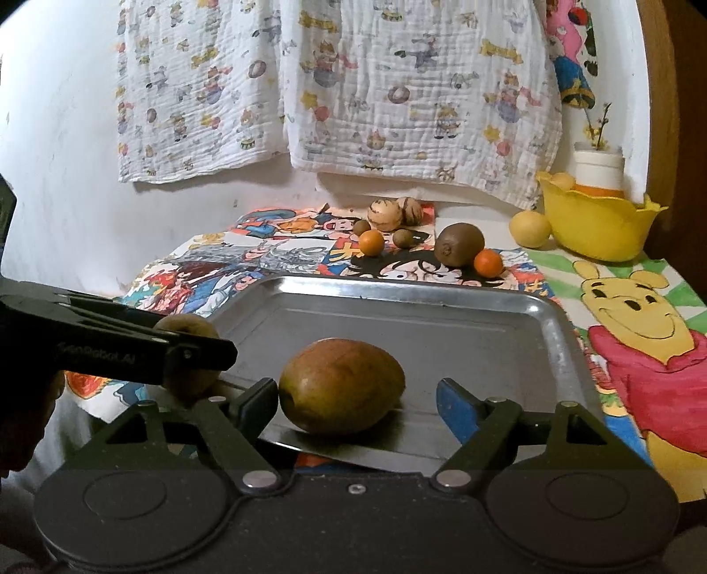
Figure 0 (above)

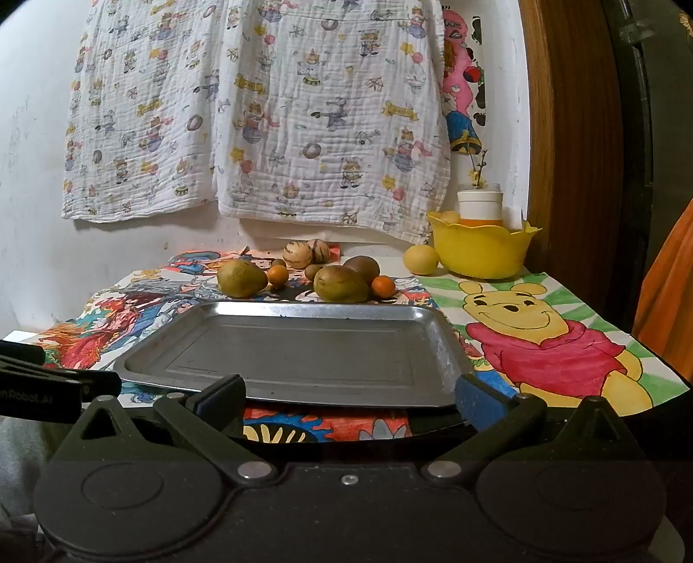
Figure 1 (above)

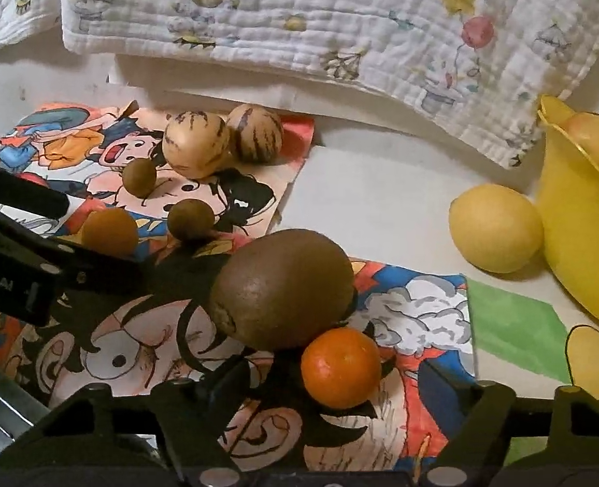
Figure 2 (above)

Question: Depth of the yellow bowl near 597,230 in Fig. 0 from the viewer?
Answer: Roughly 342 mm

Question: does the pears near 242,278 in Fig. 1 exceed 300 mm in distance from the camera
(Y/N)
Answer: Y

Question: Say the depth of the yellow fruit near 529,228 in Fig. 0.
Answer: Roughly 414 mm

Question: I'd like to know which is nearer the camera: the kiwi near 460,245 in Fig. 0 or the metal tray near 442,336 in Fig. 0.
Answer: The metal tray

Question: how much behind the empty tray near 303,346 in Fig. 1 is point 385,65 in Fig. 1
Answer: Roughly 202 mm

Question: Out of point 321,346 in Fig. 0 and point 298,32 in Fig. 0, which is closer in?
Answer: Point 321,346 in Fig. 0

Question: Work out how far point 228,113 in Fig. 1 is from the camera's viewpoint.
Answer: Roughly 515 mm

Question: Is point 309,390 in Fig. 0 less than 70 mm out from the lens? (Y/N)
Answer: N

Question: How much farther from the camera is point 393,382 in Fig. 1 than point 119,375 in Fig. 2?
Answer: 96 mm

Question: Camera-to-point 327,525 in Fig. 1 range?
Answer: Roughly 41 mm

